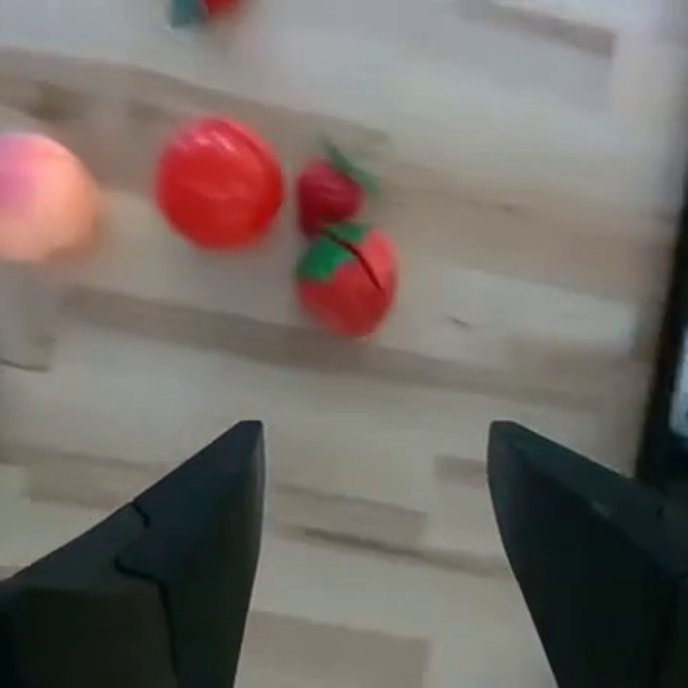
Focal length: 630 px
gripper opening for the strawberry @ column 333, row 188 - 37 mm
required jaw opening for the red tomato @ column 218, row 169 - 52 mm
true distance the red tomato @ column 218, row 169 to the strawberry @ column 333, row 188 - 48 mm
